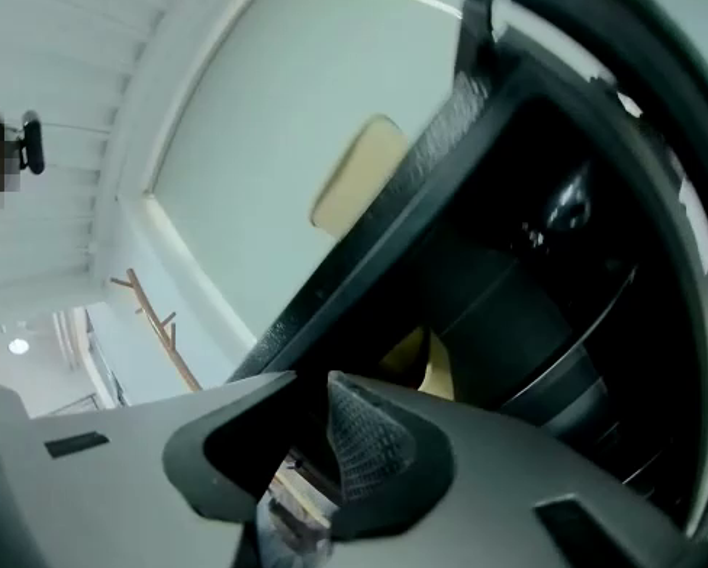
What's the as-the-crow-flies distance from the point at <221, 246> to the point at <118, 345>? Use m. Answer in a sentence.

The direct distance between the point at <221, 246> and the point at <118, 345> works out to 1.92m.

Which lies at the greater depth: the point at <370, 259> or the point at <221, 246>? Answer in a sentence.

Between the point at <370, 259> and the point at <221, 246>, the greater distance from the camera belongs to the point at <221, 246>.

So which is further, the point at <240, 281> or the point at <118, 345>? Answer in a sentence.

Of the point at <240, 281> and the point at <118, 345>, the one sitting further away is the point at <118, 345>.

